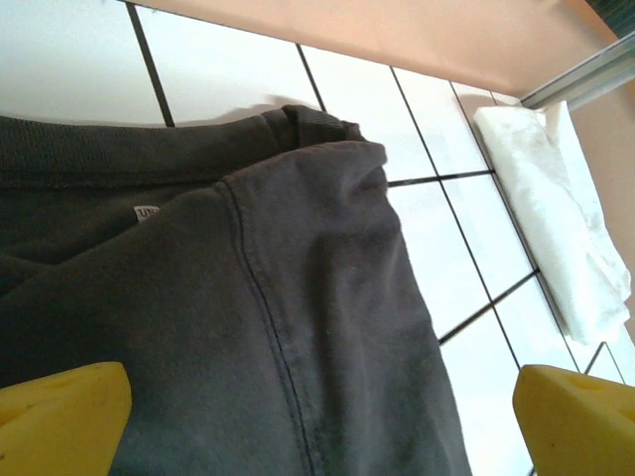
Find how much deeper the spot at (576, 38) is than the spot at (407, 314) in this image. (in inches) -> Taking the spot at (407, 314) as the reference, the spot at (576, 38) is farther away by 7.9 in.
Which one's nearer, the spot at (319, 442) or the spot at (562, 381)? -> The spot at (319, 442) and the spot at (562, 381) differ in depth, and the closer of them is the spot at (562, 381).
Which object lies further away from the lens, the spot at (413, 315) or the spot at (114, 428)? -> Depth comparison of the spot at (413, 315) and the spot at (114, 428): the farther is the spot at (413, 315).
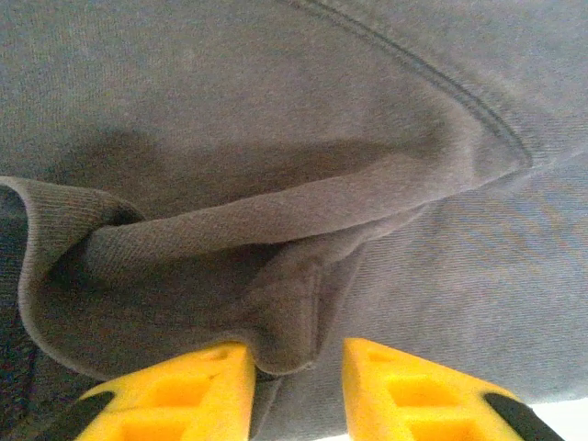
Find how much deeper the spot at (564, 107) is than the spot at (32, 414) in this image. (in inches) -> Taking the spot at (32, 414) as the reference, the spot at (564, 107) is farther away by 1.8 in.
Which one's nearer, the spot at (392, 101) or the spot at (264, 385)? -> The spot at (392, 101) and the spot at (264, 385) differ in depth, and the closer of them is the spot at (264, 385).
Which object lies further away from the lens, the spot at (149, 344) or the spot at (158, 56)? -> Depth comparison of the spot at (149, 344) and the spot at (158, 56): the farther is the spot at (158, 56).
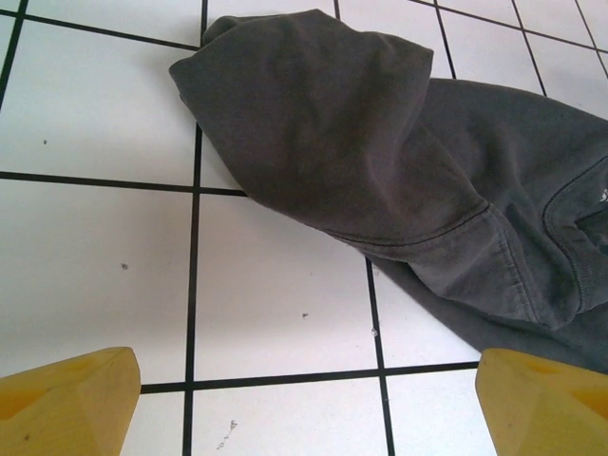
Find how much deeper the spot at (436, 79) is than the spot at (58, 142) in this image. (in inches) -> Taking the spot at (58, 142) as the reference, the spot at (436, 79) is farther away by 3.5 in.
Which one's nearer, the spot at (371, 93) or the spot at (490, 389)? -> The spot at (371, 93) and the spot at (490, 389) differ in depth, and the closer of them is the spot at (490, 389).
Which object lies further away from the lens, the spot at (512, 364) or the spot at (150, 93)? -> Depth comparison of the spot at (512, 364) and the spot at (150, 93): the farther is the spot at (150, 93).
